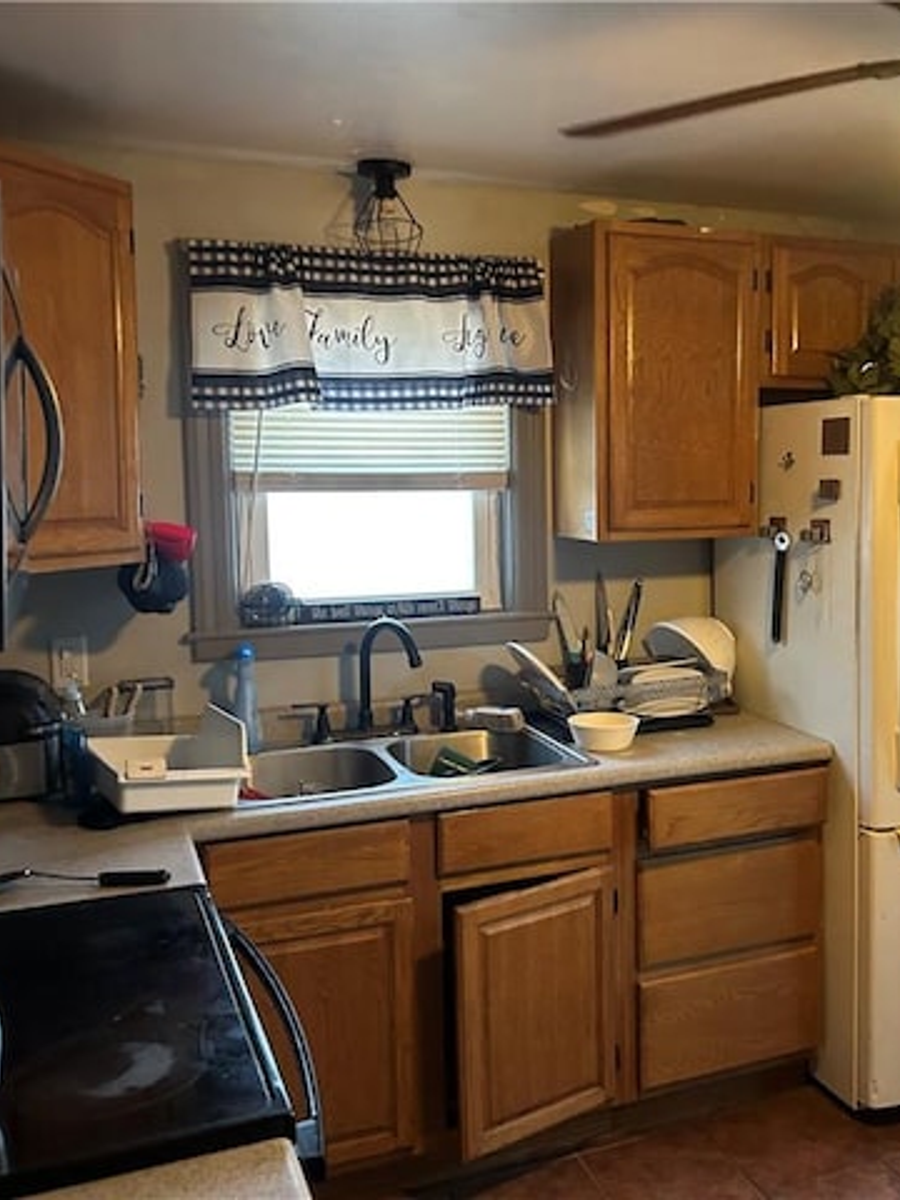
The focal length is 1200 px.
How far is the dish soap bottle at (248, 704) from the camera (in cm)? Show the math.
Opposite edges: (243, 642), (250, 752)
Real size ≈ 26.0 cm
Apparent size = √((250 − 243)² + (752 − 642)²) = 110 px
Distance from the camera = focal length × real size / apparent size = 1200 × 26.0 / 110 = 283.6 cm
